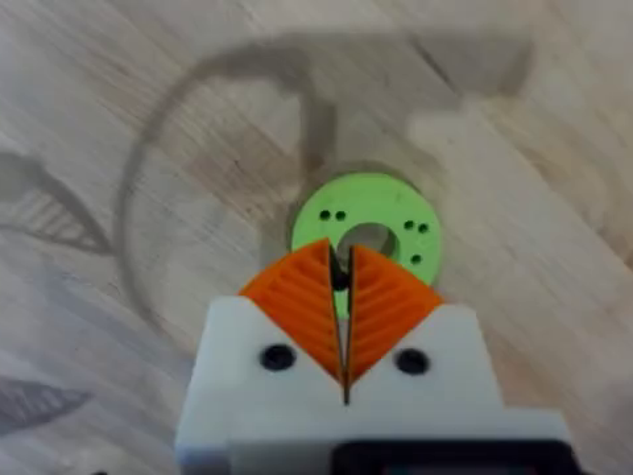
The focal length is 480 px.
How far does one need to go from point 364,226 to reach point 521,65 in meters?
0.127

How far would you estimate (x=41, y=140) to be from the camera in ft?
0.875

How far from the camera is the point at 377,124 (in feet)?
0.894

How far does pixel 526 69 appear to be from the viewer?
0.874 ft

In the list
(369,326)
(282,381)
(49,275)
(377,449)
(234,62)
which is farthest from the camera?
(49,275)

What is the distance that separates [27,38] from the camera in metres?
0.249

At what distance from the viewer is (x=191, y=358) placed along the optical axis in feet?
1.037

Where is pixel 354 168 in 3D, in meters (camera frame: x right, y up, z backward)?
(0.022, 0.041, -0.281)

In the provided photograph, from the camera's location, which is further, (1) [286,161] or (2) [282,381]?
(1) [286,161]

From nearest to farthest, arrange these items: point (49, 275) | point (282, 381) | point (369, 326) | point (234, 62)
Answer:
point (282, 381)
point (369, 326)
point (234, 62)
point (49, 275)

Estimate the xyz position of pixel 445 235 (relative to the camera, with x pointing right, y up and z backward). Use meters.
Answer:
(0.080, 0.001, -0.297)

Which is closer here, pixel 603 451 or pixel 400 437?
pixel 400 437

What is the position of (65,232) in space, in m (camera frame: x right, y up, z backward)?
(-0.145, 0.003, -0.285)

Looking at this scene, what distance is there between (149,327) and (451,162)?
0.694 ft

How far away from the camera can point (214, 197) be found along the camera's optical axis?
282mm

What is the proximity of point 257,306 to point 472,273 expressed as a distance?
0.186 m

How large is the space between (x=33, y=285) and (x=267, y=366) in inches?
8.57

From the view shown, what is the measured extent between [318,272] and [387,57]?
0.143 meters

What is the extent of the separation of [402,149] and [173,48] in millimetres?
136

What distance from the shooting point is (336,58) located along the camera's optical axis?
0.851 feet

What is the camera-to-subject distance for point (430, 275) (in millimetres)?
284

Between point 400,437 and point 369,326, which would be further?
point 369,326

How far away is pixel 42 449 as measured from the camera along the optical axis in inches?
13.06
